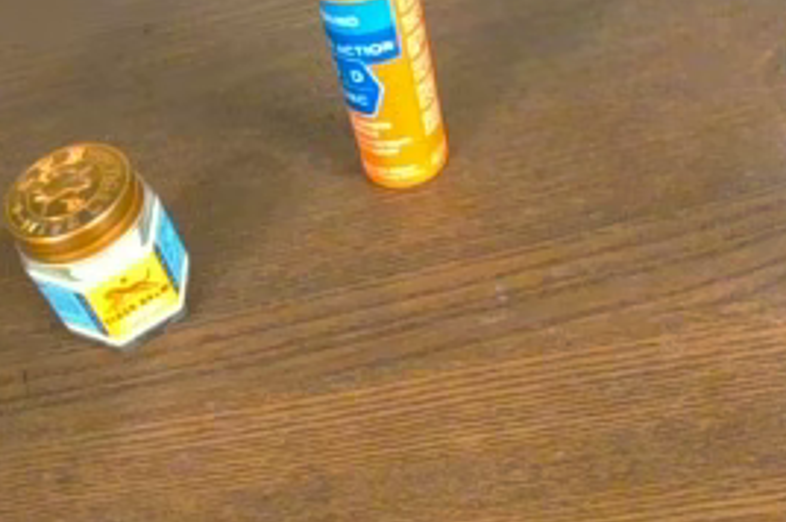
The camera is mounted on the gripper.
Q: Is a rightward sweep from the image centre the one that risks meeting the jar?
A: yes B: no
A: B
Q: Is the jar closer to the image's right edge than to its left edge?
A: no B: yes
A: A
